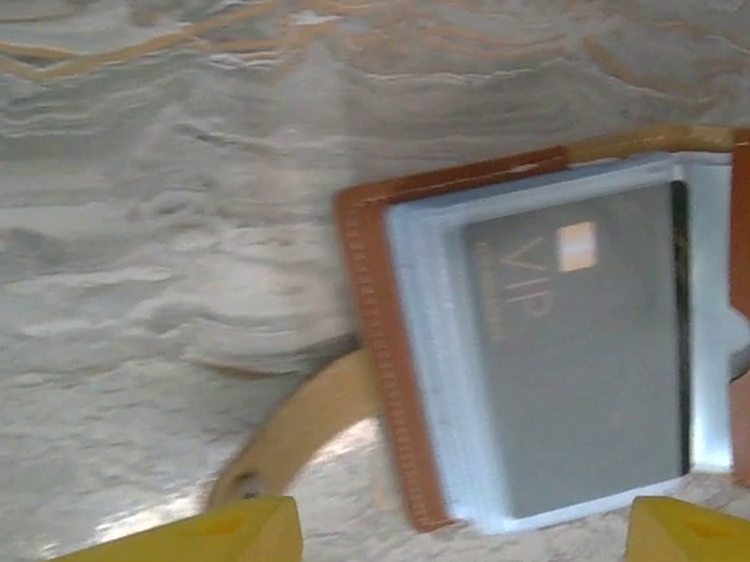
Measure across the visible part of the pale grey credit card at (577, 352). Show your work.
Actual span ≈ 5.3 cm
Edges: (482, 371), (686, 332)
Apparent span = √((686 - 482)² + (371 - 332)²) = 208 px
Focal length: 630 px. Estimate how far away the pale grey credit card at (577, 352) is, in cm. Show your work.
Depth = focal length × actual span / apparent span = 630 × 5.3 / 208 = 16.1 cm
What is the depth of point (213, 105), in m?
0.14
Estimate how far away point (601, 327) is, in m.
0.15
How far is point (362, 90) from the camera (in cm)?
15.6
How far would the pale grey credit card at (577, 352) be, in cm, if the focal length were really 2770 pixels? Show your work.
Depth = focal length × actual span / apparent span = 2770 × 5.3 / 208 = 70.6 cm
